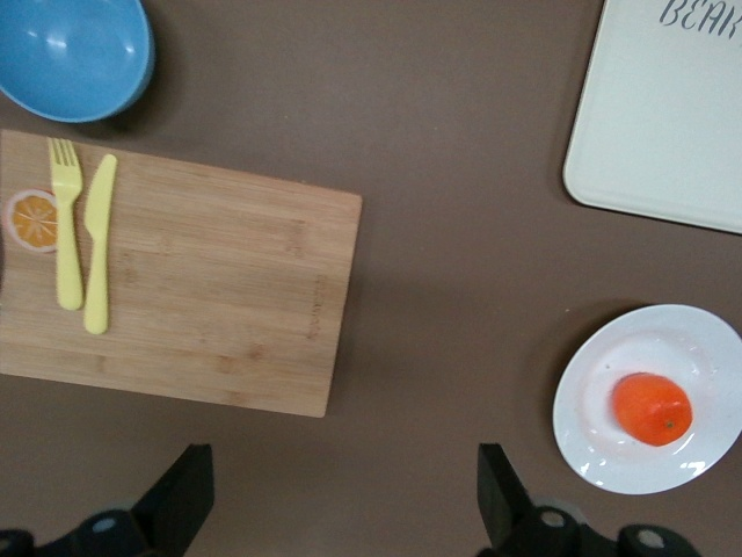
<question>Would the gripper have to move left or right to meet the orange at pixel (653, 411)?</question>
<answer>Easy: right.</answer>
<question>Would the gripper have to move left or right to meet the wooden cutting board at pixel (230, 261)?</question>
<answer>Easy: left.</answer>
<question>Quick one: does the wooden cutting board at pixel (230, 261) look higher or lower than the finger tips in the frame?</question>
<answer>In the frame, the wooden cutting board at pixel (230, 261) appears higher than the finger tips.</answer>
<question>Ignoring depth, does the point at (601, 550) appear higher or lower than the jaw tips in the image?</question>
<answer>The point at (601, 550) is lower in the image.</answer>
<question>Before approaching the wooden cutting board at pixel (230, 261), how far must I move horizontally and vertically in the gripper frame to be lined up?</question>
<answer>Move the gripper 13.0 centimeters left and 5.9 centimeters up.</answer>
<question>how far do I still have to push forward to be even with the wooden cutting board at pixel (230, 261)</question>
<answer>27.7 centimeters forward.</answer>
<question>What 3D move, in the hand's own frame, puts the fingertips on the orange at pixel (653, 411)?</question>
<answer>Using the gripper's own axes, the move from the fingertips to the orange at pixel (653, 411) is 29.3 centimeters right, 9.2 centimeters down and 28.1 centimeters forward.</answer>
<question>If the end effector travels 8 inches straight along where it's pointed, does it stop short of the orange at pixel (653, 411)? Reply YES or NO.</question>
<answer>YES</answer>
